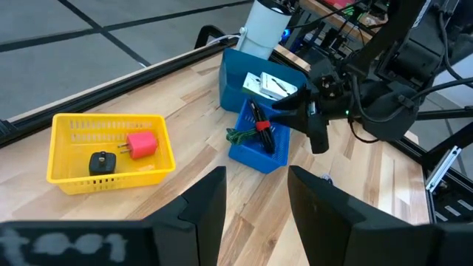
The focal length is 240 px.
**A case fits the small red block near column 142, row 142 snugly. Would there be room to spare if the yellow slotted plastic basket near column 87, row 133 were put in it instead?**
No

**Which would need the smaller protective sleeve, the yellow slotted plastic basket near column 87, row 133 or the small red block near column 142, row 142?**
The small red block

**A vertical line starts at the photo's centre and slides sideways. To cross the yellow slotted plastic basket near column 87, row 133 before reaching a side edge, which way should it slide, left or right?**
Left

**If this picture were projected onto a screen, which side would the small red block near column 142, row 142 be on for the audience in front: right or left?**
Left

